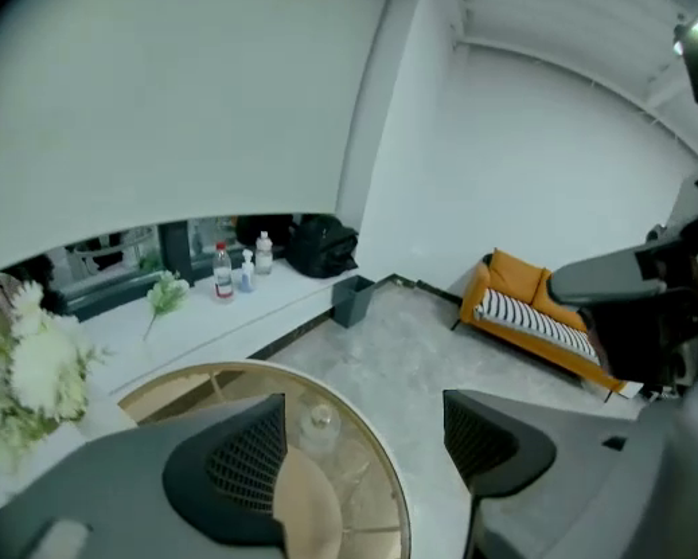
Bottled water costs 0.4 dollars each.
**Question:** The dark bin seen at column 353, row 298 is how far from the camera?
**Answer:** 1255 mm

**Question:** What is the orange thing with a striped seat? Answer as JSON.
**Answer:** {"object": "sofa"}

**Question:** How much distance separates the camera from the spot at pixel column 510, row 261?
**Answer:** 1543 mm

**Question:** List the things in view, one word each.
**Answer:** gripper, table, flowers, bottles, bag, bin, sofa, cushions

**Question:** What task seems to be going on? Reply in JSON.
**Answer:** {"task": "unclear; an open, empty gripper is held over a round glass-topped table"}

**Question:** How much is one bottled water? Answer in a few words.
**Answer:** 0.4 dollars

